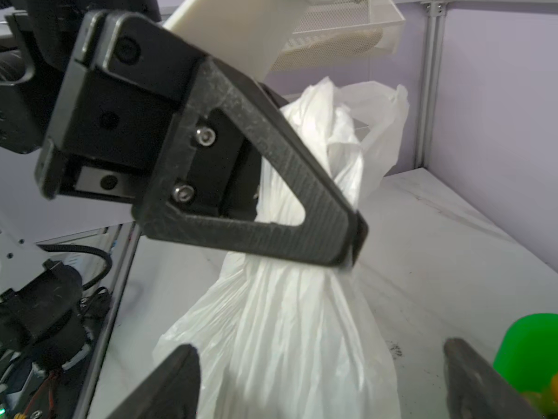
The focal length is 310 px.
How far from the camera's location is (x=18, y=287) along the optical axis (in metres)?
0.417

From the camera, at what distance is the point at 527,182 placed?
51.0cm

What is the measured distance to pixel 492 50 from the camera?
1.692 ft

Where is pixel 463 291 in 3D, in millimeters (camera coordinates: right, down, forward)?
(297, 122, 481)

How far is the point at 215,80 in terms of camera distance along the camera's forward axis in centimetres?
10.8

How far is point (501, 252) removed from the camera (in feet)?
1.725

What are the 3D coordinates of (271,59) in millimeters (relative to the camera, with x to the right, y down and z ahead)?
(-3, -67, 144)

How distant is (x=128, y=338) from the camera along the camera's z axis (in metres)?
0.529

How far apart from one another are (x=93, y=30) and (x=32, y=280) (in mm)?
419

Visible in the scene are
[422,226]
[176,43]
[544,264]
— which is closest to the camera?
[176,43]

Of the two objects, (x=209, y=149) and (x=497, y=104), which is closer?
(x=209, y=149)

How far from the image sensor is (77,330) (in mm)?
496

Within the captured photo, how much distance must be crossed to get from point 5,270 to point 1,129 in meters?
0.265

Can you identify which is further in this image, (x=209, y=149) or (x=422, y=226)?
(x=422, y=226)

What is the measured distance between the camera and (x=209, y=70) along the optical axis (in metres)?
0.109

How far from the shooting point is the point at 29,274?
16.72 inches

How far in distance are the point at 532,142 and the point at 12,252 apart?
0.760 m

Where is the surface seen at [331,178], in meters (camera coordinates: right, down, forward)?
(0.016, -0.009, 0.092)

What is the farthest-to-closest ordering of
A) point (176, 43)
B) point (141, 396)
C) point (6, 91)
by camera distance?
point (6, 91)
point (176, 43)
point (141, 396)

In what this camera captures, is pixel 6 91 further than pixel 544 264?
No

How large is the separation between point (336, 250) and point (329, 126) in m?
0.037
